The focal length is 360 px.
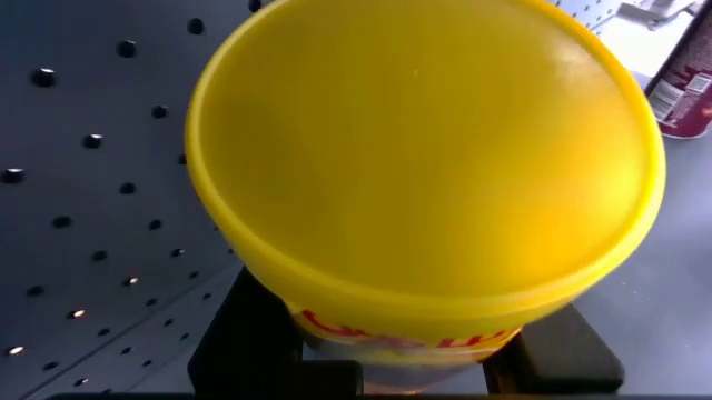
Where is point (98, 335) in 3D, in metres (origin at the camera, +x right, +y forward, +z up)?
(-0.147, 0.200, -0.070)

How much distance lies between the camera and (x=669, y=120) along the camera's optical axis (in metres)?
0.344

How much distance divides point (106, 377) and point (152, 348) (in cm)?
2.9

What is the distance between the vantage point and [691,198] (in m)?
0.318

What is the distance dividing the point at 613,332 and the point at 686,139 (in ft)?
0.851

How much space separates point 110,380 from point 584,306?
322mm

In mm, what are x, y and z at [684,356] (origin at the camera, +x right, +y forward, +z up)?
(204, 230, -92)

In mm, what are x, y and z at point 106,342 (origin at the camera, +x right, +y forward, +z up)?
(-149, 209, -78)

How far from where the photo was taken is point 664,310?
0.821 ft

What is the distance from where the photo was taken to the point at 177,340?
0.247 meters

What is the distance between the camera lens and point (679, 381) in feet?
0.722

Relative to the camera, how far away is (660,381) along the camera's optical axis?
221 millimetres

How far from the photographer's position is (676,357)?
0.753ft

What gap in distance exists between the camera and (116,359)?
22.0cm

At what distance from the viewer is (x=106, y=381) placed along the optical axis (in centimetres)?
22.5

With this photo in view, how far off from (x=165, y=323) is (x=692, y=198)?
1.428 ft

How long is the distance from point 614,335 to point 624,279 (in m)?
0.049
